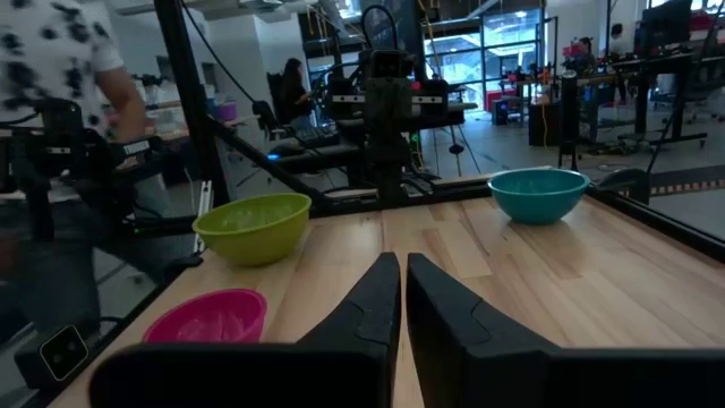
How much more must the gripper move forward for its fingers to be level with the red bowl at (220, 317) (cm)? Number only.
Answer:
24.4
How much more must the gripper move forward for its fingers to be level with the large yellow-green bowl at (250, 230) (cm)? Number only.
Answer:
37.8
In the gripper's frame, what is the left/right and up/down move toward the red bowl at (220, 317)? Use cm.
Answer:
left: 17.3 / down: 20.6
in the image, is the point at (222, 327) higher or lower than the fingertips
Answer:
lower
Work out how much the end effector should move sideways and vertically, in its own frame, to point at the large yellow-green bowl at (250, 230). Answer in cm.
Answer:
left: 17.3 / down: 16.0
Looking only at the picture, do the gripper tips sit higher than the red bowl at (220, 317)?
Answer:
yes
